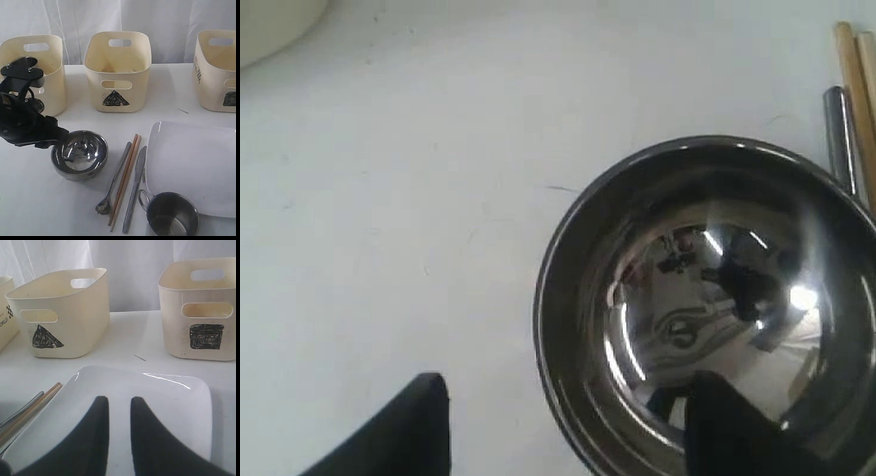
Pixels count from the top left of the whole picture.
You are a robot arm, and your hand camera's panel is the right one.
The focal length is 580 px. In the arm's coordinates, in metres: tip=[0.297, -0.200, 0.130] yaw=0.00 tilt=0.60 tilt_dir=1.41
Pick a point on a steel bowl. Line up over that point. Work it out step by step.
Steel bowl: pixel (722, 308)
Spot straight below the gripper: (545, 408)
Gap right in the picture ≈ 0.060 m
Gap up in the picture ≈ 0.032 m
Picture right, in the arm's axes = (cos(yaw), sin(yaw)) = (cos(0.00), sin(0.00)) = (1.000, 0.000)
Picture up, in the arm's axes = (-sin(yaw), cos(yaw)) = (0.000, 1.000)
Move = gap right × picture right + gap up × picture up = 0.060 × (1.000, 0.000) + 0.032 × (0.000, 1.000) = (0.060, 0.032) m
Target = tip + move = (0.297, -0.200) + (0.060, 0.032) = (0.357, -0.168) m
Distance to move = √(0.060² + 0.032²) = 0.068 m
Already lined up (within 0.02 m)? 0.068 ≥ 0.02, so no
